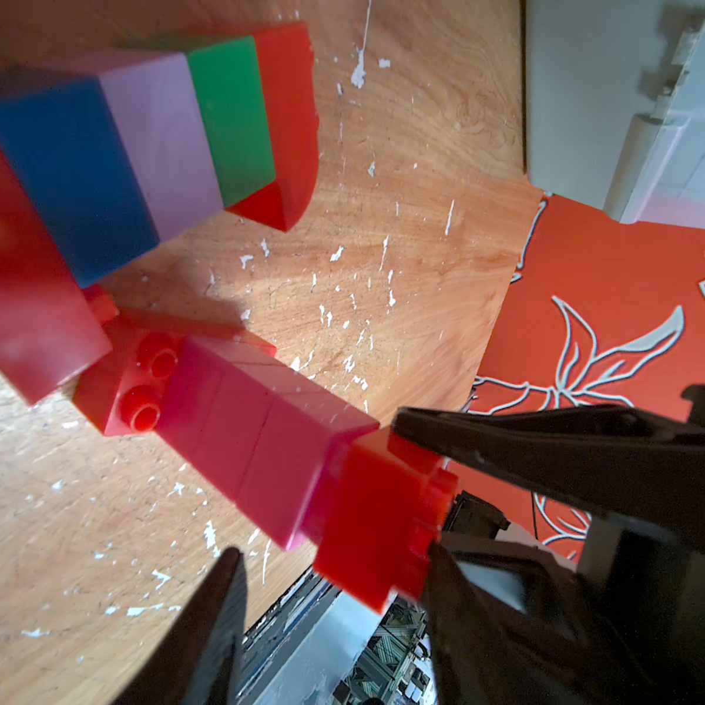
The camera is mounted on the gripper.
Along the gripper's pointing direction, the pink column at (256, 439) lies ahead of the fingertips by 1.8cm.
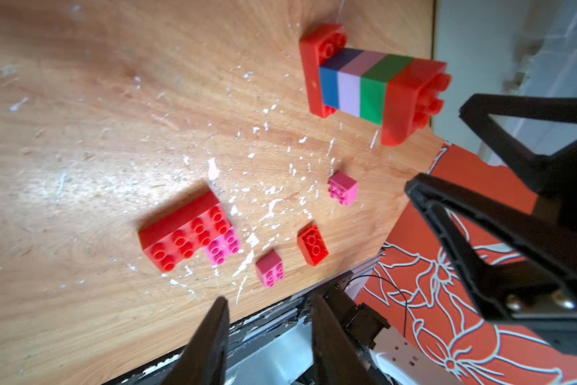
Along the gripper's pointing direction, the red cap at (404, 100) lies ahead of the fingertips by 7.7cm.
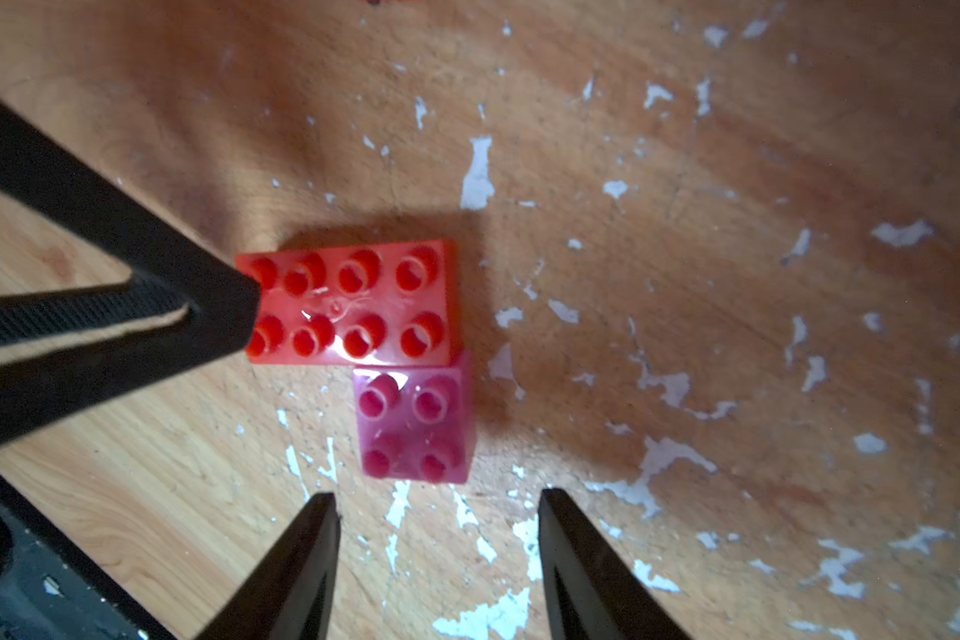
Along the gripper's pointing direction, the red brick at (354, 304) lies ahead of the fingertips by 2.9cm.
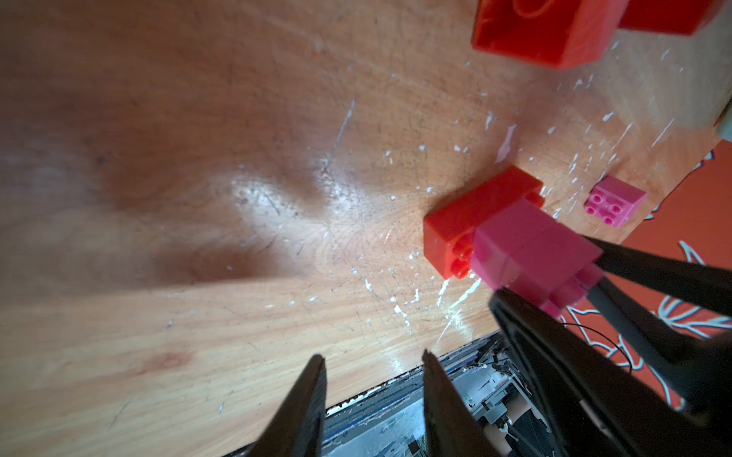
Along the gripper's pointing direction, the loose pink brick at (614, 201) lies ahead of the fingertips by 14.7cm.
